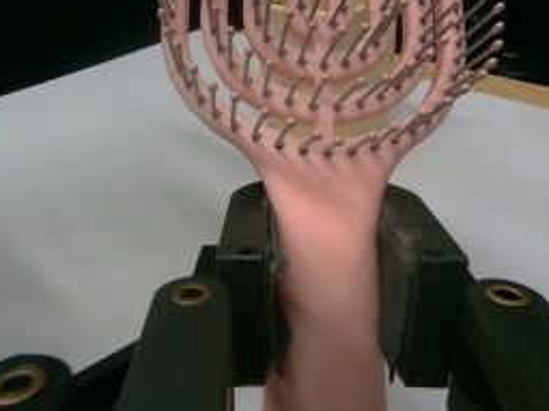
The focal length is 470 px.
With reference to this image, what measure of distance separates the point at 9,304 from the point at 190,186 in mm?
137

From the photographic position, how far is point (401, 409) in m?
0.195

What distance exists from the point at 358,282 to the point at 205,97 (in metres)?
0.042

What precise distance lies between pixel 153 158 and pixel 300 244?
317 millimetres

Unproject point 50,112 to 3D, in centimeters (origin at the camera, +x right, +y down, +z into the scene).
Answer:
(-22.2, -9.2, 46.0)

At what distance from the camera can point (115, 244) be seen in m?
0.293

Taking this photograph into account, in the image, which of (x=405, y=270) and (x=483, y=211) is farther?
(x=483, y=211)

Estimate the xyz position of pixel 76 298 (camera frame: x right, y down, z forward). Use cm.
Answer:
(-10.9, 5.1, 25.9)

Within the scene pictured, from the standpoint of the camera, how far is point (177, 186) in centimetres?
34.1

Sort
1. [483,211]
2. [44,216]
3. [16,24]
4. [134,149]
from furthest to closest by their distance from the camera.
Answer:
[16,24] → [134,149] → [44,216] → [483,211]

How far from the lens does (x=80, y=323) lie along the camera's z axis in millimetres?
244

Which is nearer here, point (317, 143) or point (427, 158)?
point (317, 143)

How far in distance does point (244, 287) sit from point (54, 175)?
340 mm

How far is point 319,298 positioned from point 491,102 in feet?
1.317

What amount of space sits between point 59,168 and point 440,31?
1.165 feet

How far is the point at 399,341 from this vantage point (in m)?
0.073

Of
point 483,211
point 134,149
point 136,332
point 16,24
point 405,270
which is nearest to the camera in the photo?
point 405,270

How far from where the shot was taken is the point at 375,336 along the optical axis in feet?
0.267

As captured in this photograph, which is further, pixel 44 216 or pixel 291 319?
pixel 44 216

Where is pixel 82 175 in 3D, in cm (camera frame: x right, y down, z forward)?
(-14.9, -2.4, 36.2)

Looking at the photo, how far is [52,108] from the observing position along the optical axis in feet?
1.539

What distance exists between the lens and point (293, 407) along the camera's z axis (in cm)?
7.7

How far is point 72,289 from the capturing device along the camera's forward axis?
0.866 feet
